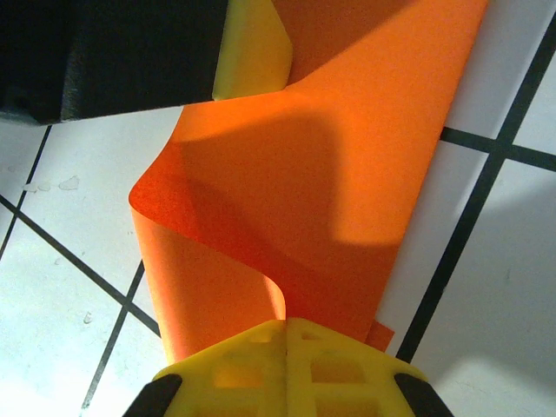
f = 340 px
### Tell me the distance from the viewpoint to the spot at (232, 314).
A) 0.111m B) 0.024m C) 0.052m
A

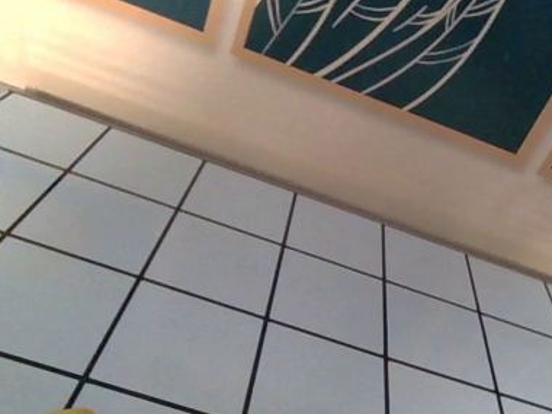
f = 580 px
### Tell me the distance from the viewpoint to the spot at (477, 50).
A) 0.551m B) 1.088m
A

